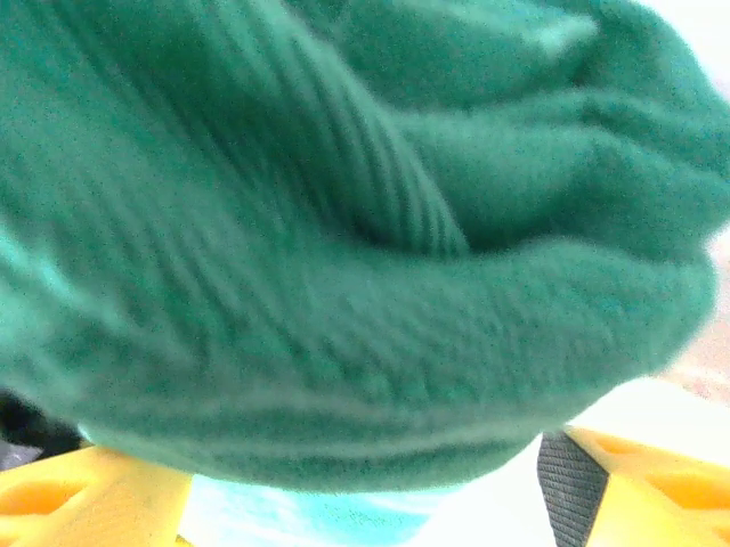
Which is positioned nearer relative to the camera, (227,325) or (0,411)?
(227,325)

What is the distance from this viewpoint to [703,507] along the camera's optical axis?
68 millimetres

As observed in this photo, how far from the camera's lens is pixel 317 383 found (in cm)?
5.9

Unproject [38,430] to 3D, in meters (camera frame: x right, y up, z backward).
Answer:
(-0.097, -0.045, -0.132)

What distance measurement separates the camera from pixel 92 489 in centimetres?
6.5

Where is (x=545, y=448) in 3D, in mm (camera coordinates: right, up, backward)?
(37, -35, -91)

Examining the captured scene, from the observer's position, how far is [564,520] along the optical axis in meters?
0.084

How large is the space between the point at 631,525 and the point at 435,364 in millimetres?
37

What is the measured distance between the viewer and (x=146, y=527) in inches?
3.02

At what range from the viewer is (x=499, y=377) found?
0.217 feet

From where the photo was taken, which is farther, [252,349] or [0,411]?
[0,411]

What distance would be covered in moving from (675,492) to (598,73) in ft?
0.254

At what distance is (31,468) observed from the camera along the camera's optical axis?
0.233 feet

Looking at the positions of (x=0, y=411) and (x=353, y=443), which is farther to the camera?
(x=0, y=411)

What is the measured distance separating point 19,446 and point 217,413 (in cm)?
10.8

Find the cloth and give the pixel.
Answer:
[343,286]

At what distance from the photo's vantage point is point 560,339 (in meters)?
0.070
